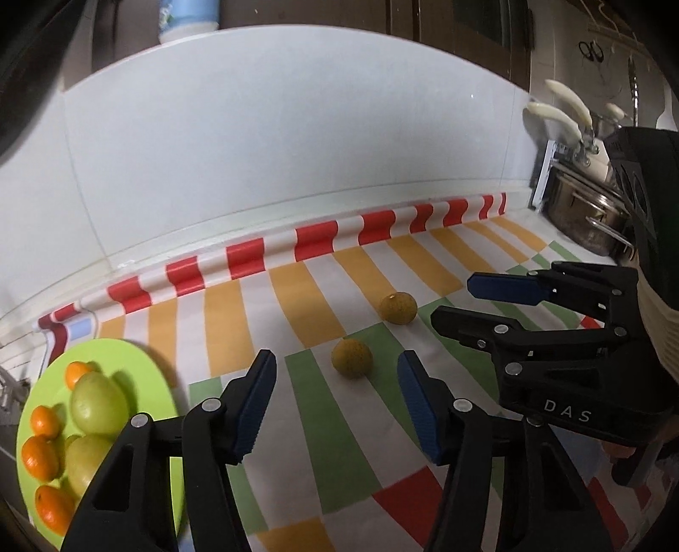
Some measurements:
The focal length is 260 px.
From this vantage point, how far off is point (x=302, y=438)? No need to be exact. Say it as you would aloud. Fourteen centimetres.
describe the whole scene A counter against a white wall is covered with a cloth striped in red, white, orange and green, with two round brownish objects on it. A lime-green plate on the left holds green and orange fruit, and a metal pot with utensils sits at the back right. Black gripper fingers come in from the bottom, and another black gripper marked DAS reaches in from the right.
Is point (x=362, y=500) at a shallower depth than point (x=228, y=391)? No.
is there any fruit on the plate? Yes, green and orange ones.
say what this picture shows A wrist-style camera view of a kitchen counter with a colorful striped cloth, two round brown objects, a green plate of fruit, and black gripper jaws.
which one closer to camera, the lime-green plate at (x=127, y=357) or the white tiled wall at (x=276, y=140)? The lime-green plate.
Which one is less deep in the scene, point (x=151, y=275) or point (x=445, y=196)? Point (x=151, y=275).
